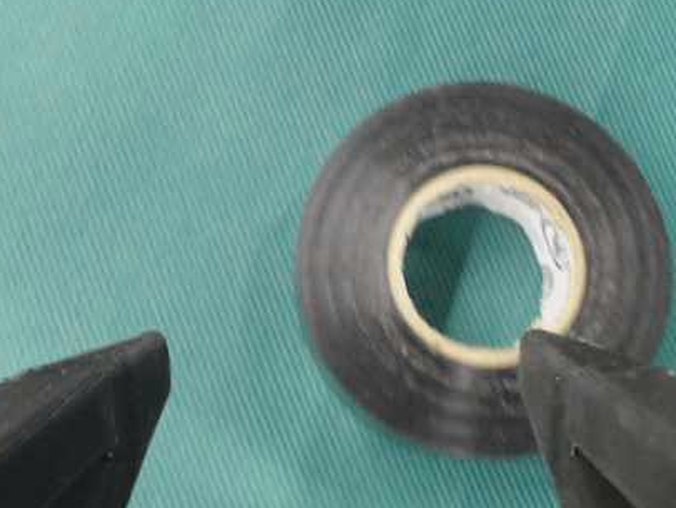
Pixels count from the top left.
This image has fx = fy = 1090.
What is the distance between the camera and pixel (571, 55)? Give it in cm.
22.6 cm
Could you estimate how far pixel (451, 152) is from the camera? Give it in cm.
20.0 cm
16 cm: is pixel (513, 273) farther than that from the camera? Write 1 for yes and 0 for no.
1
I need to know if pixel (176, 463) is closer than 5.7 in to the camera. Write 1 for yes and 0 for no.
0
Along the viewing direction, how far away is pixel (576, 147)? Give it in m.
0.202 m
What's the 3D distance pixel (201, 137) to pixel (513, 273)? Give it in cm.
6.7 cm
